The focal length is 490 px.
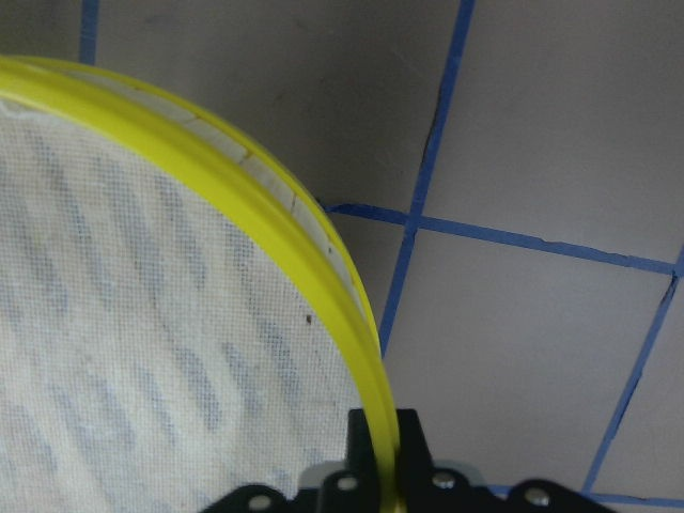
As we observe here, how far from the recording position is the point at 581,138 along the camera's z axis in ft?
1.229

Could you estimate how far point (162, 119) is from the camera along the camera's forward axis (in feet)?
0.344

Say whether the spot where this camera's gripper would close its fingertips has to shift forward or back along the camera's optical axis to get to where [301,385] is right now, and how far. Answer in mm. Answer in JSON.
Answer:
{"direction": "forward", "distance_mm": 22}

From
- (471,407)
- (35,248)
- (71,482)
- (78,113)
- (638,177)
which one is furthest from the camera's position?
(471,407)

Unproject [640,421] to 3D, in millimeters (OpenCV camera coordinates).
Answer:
(276, 159, 465)

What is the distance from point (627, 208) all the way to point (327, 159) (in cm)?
24.5

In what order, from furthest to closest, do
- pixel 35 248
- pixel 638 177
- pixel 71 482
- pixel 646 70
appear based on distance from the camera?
pixel 638 177, pixel 646 70, pixel 71 482, pixel 35 248

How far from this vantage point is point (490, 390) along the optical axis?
1.425ft

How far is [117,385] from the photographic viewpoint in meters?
0.196

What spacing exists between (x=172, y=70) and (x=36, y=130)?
0.631ft

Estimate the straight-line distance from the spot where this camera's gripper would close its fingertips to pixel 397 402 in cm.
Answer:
27.9

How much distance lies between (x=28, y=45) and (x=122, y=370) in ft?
0.802

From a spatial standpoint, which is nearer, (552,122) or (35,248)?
(35,248)

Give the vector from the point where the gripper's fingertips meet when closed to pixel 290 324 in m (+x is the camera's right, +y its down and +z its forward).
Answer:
(-0.032, -0.034, 0.019)

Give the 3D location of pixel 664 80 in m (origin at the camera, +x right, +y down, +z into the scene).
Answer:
(0.237, -0.130, 0.368)

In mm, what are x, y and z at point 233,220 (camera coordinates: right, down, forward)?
(-25, -7, 107)

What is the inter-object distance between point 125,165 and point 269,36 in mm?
202

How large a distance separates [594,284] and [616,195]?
0.076 meters

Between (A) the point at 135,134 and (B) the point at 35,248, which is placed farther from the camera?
(B) the point at 35,248

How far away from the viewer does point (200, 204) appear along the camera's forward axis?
0.174 m

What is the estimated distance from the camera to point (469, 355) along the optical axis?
1.381 ft

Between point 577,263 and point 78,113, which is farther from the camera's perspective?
point 577,263

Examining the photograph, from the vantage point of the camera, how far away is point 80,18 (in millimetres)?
312

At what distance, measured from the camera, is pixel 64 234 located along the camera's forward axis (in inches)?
6.98

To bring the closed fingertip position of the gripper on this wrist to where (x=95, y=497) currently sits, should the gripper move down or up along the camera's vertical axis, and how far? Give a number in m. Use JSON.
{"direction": "down", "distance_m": 0.041}

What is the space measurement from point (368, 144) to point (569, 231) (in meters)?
0.178

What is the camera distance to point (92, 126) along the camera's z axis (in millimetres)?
101
